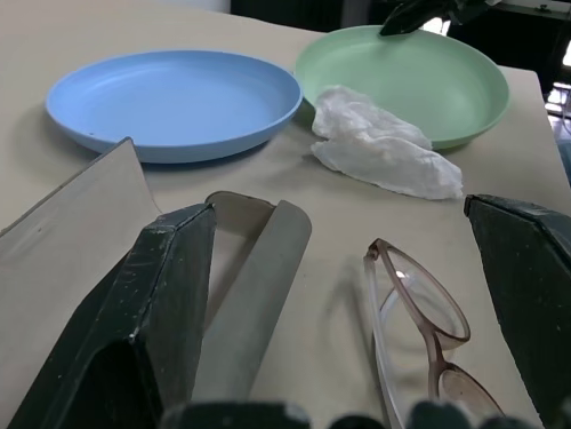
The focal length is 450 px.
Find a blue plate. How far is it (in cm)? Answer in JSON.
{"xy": [200, 94], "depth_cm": 39.5}
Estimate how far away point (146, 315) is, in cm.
6.2
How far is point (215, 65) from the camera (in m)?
0.45
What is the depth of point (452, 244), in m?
0.26
